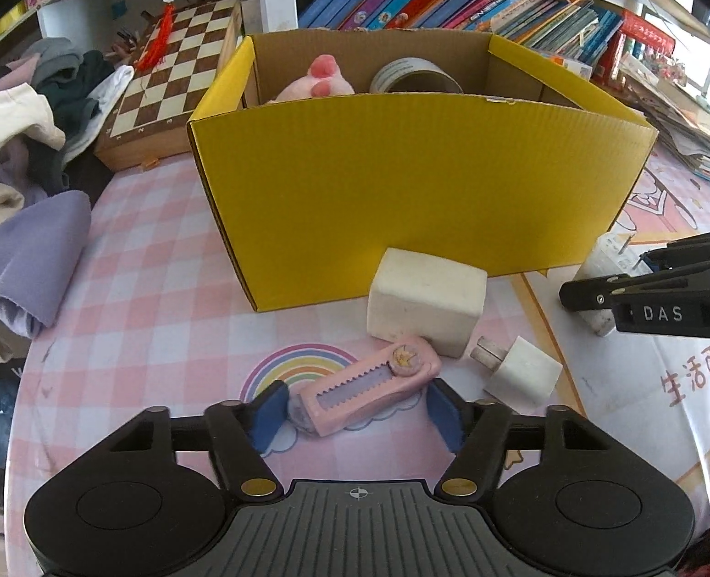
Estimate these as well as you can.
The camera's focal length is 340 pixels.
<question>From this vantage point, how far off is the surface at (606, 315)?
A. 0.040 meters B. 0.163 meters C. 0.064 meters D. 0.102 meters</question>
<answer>B</answer>
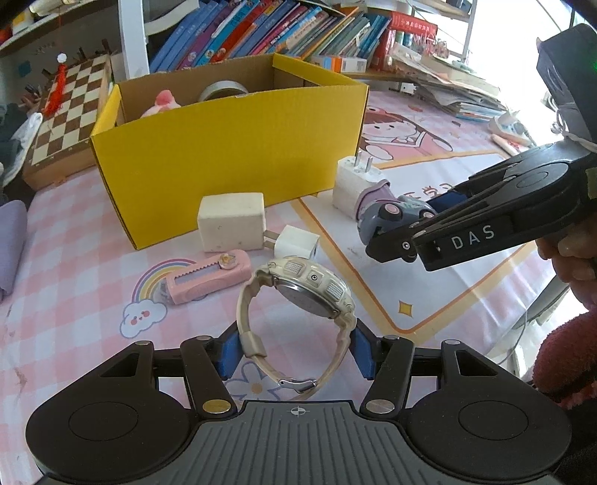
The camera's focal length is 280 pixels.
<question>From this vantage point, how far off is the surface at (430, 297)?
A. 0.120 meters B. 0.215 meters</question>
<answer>B</answer>
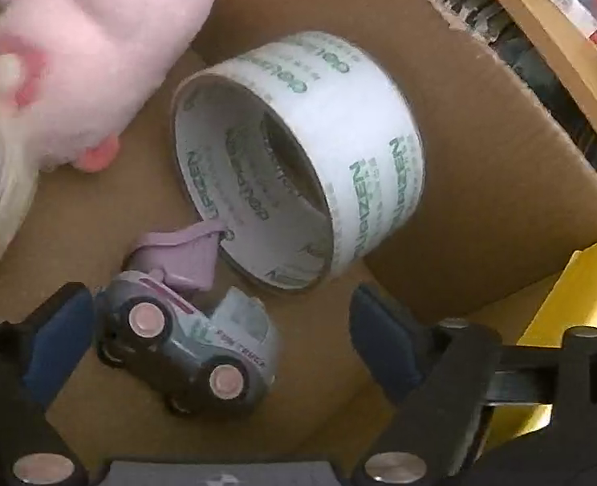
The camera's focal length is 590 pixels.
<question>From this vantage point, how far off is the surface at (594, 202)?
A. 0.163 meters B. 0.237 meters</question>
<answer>A</answer>
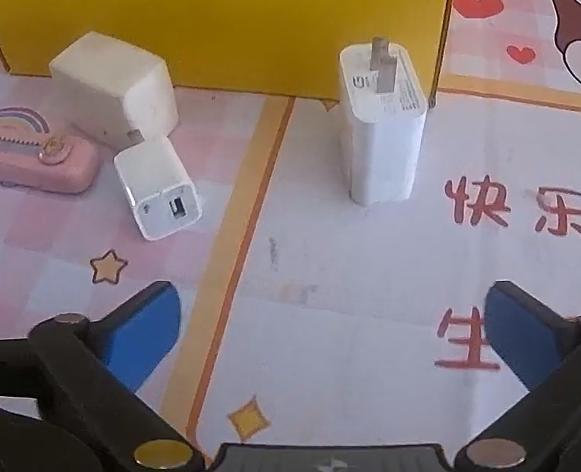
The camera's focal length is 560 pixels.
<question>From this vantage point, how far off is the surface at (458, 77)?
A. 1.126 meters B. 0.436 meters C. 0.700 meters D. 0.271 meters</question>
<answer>D</answer>
